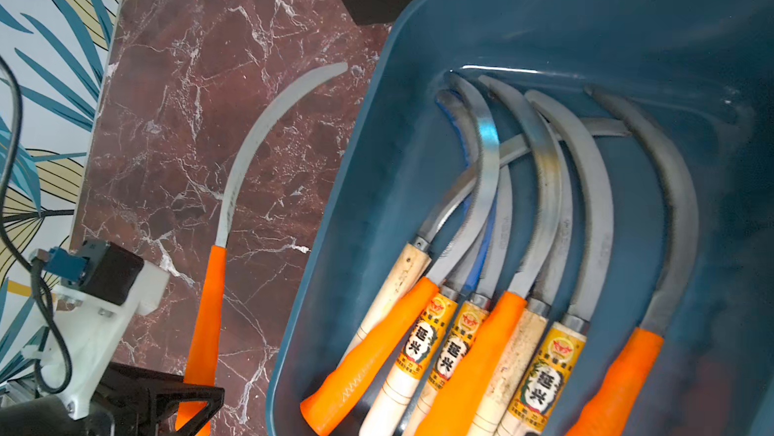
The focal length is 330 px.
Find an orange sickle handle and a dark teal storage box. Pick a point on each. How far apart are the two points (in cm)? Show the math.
Orange sickle handle: pixel (324, 409), depth ≈ 26.7 cm
Dark teal storage box: pixel (713, 44), depth ≈ 19.4 cm
Difference in the image plane ≈ 32.6 cm
Depth difference = 26.7 − 19.4 = 7.3 cm
Distance = √(difference in the image plane² + depth difference²) = √(32.6² + 7.3²) = 33.4 cm
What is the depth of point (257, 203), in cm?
37.2
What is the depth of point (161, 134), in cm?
45.0
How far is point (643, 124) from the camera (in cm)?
22.9
